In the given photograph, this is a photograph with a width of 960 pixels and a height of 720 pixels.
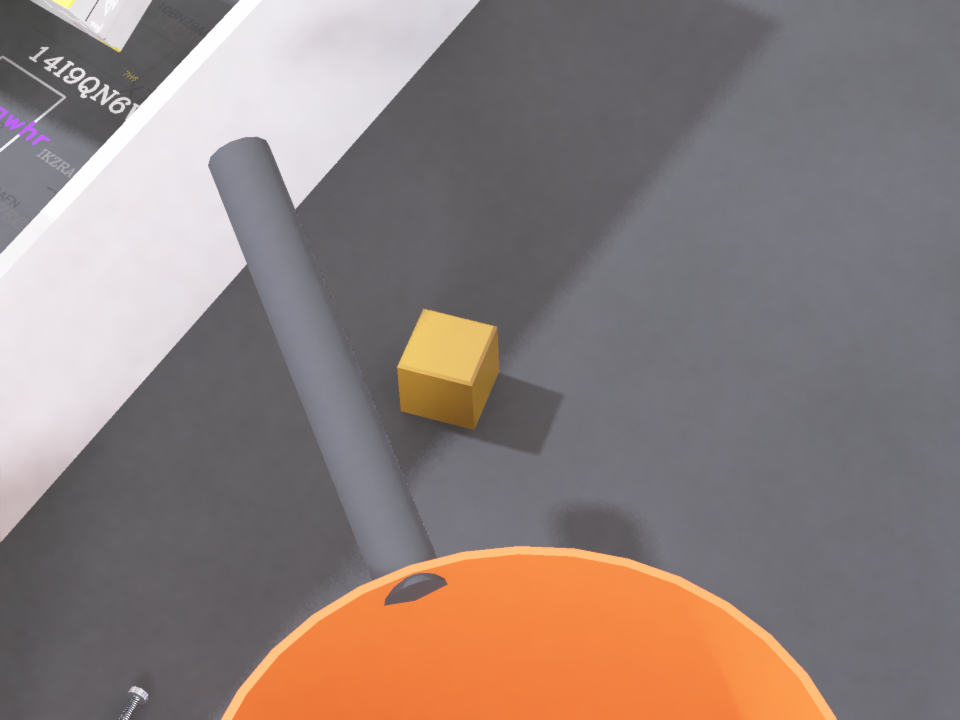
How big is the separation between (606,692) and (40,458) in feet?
0.764

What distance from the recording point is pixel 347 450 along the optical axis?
3.408 feet

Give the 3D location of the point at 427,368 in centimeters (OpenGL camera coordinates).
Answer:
(-1.9, -0.3, -117.6)

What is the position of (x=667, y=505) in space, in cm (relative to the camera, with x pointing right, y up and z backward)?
(6.7, -5.2, -117.1)

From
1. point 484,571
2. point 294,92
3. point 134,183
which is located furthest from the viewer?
point 294,92

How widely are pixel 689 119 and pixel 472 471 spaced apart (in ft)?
0.620

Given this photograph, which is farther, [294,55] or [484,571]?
[294,55]

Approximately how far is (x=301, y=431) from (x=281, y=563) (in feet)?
0.192

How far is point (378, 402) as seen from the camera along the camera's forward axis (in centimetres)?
120.3

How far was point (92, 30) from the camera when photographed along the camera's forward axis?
1196 millimetres

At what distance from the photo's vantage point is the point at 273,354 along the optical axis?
1.219 meters

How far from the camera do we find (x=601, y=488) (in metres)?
1.176

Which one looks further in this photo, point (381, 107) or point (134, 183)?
point (381, 107)

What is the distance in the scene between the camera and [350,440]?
1039 mm

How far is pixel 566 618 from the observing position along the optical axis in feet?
3.432

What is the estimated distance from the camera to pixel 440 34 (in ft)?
4.292

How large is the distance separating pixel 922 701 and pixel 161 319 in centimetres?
31.2
